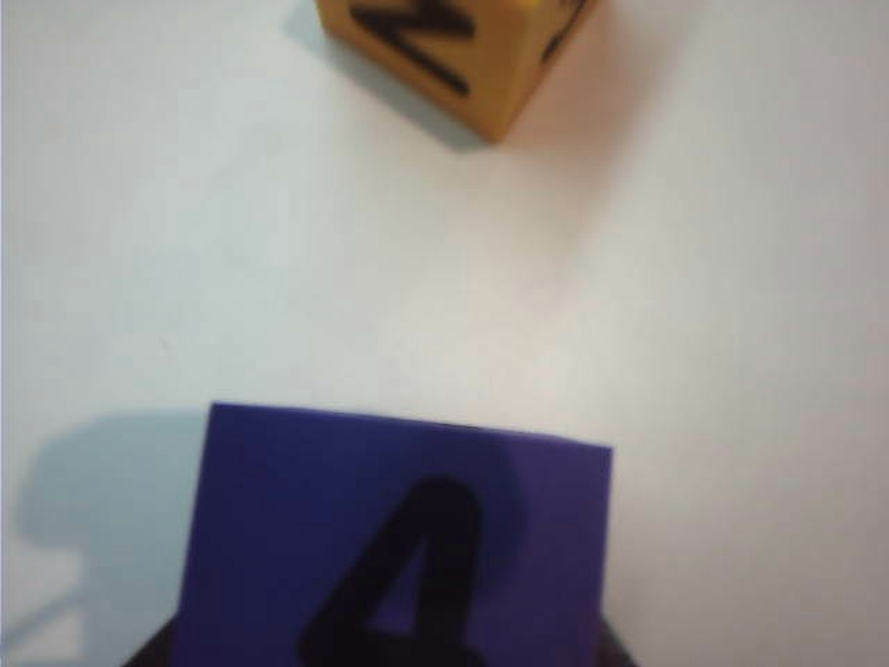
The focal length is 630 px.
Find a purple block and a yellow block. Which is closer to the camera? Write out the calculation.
Purple block: pixel (359, 541), depth ≈ 7.5 cm
Yellow block: pixel (477, 54), depth ≈ 12.0 cm
Comparison: 7.5 < 12.0
Closer to the camera: purple block
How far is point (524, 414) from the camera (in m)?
0.143
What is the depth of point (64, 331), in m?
0.139
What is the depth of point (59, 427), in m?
0.137
